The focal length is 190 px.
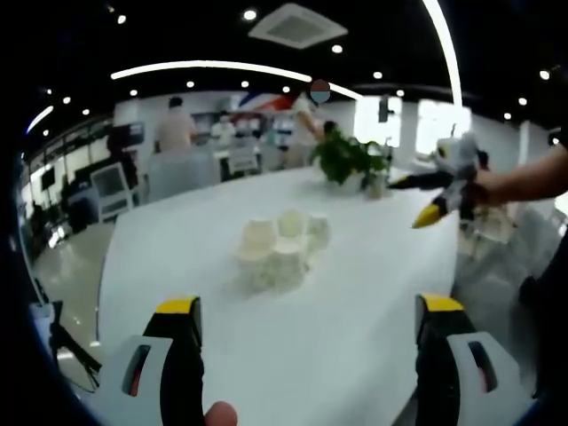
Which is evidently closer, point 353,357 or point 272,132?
point 353,357

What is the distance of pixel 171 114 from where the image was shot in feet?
5.295

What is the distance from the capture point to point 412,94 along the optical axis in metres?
3.660

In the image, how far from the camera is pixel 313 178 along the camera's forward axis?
47.37 inches

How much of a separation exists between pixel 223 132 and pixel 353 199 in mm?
4536

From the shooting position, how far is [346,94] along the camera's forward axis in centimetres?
478.3

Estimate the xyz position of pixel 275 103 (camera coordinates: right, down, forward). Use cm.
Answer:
(-89.0, -353.8, 501.9)

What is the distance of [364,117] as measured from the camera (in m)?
4.904

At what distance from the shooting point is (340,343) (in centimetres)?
24.9

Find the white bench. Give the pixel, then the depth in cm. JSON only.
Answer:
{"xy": [355, 319], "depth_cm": 29.1}

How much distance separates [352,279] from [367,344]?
163 mm

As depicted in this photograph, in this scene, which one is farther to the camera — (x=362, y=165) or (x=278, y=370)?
(x=362, y=165)

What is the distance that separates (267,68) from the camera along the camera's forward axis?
313.0 cm

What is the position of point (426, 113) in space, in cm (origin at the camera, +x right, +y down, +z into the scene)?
(316.5, -272.6, 359.1)

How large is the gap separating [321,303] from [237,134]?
5246 millimetres

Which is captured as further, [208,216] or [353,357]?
[208,216]

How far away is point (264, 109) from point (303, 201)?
5288mm

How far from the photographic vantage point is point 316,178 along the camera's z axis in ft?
3.953
